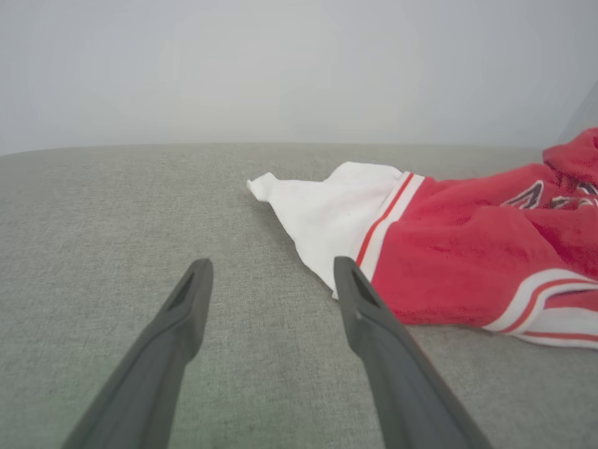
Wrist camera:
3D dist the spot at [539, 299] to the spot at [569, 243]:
60 mm
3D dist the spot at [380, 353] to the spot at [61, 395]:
162 mm
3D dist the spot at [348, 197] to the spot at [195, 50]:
346 mm
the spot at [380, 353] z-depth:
74 mm
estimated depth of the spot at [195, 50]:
424 mm
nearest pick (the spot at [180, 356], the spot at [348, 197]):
the spot at [180, 356]
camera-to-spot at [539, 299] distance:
177 mm
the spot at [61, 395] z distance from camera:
142 mm
